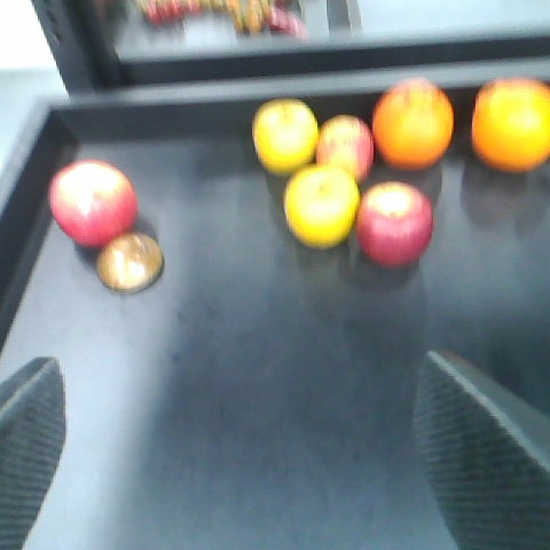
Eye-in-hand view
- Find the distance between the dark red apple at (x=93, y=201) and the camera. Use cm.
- 60.7 centimeters.
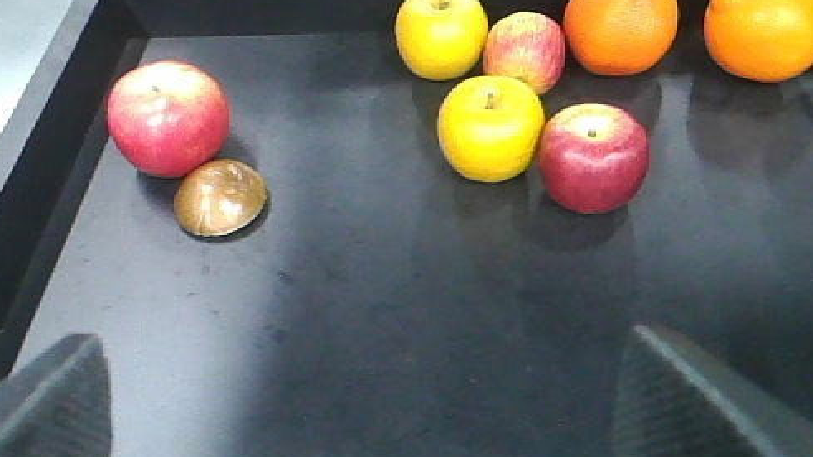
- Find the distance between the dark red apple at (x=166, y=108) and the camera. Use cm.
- 62.0 centimeters.
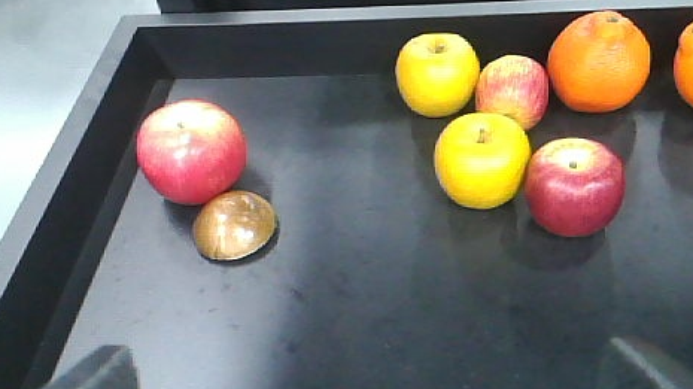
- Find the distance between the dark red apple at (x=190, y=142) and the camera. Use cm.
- 62.0 centimeters.
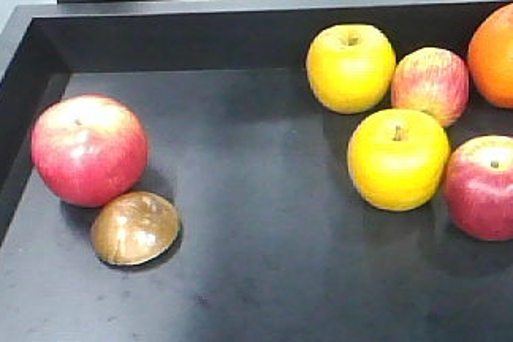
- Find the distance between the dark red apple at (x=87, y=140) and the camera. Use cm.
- 62.0 centimeters.
